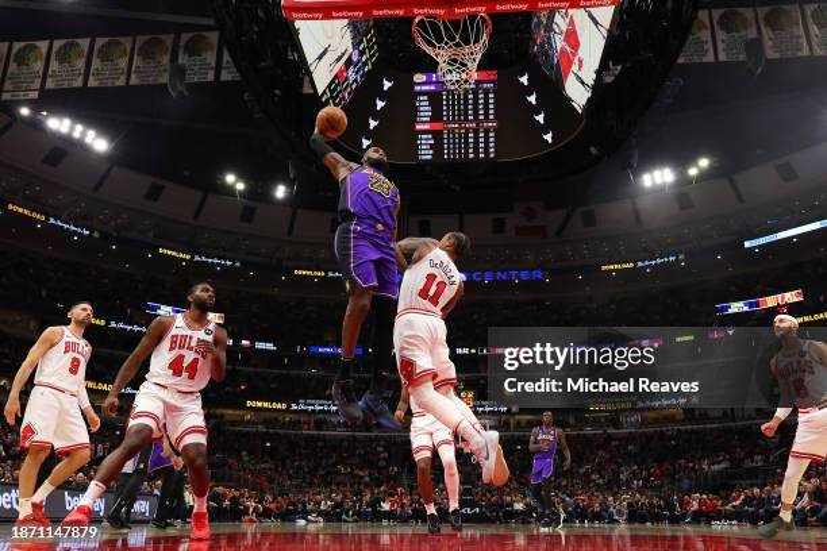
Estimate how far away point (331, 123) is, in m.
5.49
